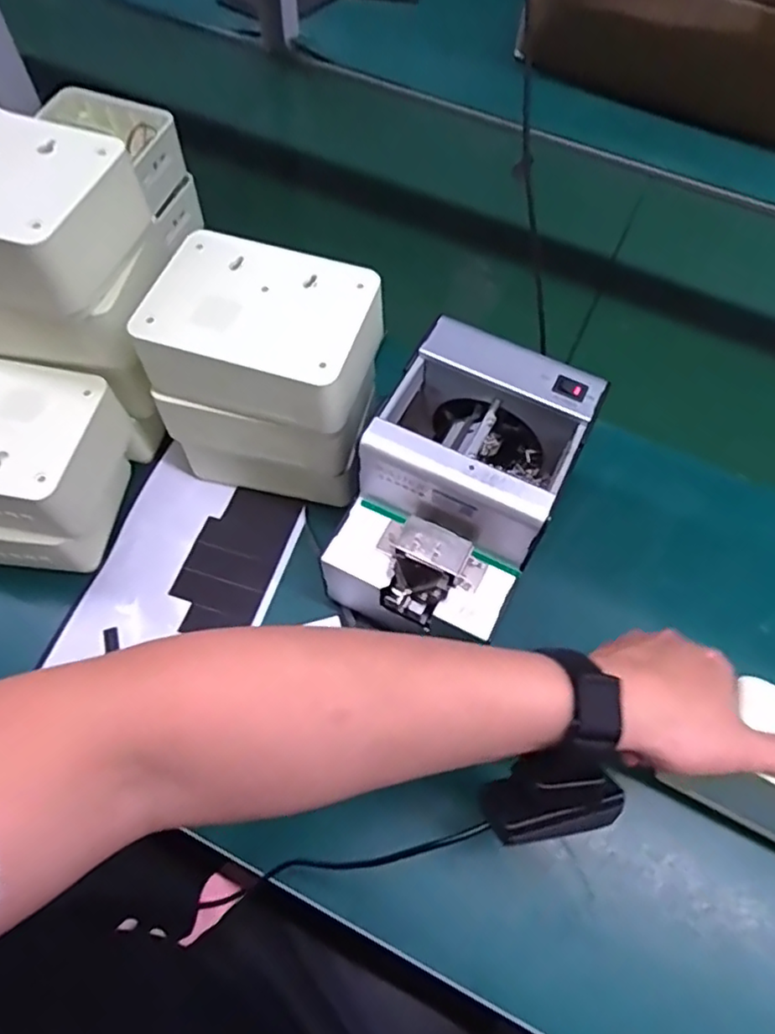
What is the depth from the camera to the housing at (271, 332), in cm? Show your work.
Edge pixels: (141, 301), (375, 358)
Actual span across the line of sight ≈ 16.2 cm
Span in pixels = √((375 - 141)² + (358 - 301)²) = 241 px
Focal length ≈ 620 px
Depth = focal length × actual span / span in pixels = 620 × 16.2 / 241 = 41.7 cm
